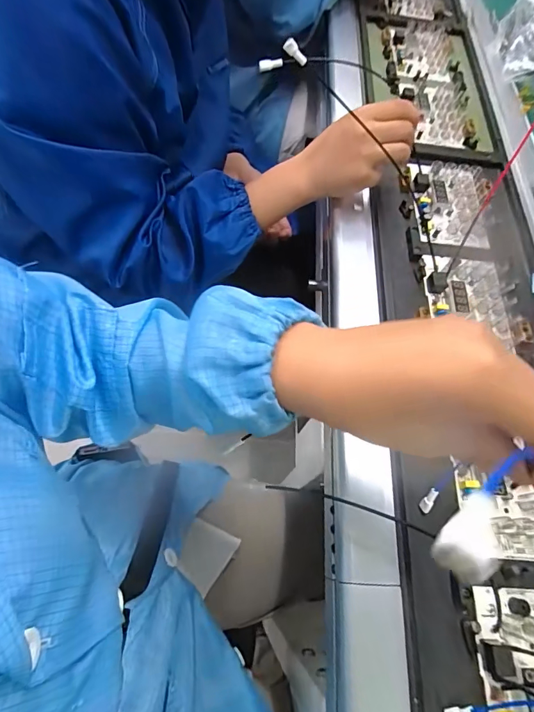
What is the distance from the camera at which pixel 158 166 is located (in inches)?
17.89

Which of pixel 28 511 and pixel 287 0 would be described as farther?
pixel 287 0

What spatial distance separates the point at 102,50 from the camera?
1.117 feet

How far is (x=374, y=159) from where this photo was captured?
16.85 inches

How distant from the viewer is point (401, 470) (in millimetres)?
341

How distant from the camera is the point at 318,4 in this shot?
25.94 inches

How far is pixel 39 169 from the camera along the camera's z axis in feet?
1.232

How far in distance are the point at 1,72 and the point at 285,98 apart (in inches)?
25.29

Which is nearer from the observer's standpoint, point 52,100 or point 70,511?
point 70,511

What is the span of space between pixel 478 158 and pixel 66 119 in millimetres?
510

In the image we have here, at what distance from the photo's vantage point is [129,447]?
1.833 feet

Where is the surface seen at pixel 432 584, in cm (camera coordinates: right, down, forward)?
(13.4, 18.5, 31.6)

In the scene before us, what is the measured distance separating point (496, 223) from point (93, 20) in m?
0.470

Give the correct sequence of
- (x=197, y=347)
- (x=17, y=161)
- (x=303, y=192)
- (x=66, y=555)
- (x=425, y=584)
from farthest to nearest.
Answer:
(x=303, y=192) → (x=17, y=161) → (x=425, y=584) → (x=66, y=555) → (x=197, y=347)

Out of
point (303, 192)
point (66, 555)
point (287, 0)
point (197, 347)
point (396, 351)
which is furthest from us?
point (287, 0)

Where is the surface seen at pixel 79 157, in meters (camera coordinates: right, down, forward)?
(-0.178, -0.189, 0.371)

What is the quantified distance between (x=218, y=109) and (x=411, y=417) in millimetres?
667

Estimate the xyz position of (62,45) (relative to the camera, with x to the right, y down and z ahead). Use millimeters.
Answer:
(-170, -258, 326)

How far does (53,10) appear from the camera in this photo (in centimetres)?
30.9

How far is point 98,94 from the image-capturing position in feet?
1.156

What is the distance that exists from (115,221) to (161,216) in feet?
0.189

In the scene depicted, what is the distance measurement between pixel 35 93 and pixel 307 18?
21.96 inches

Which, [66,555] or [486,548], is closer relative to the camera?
[66,555]
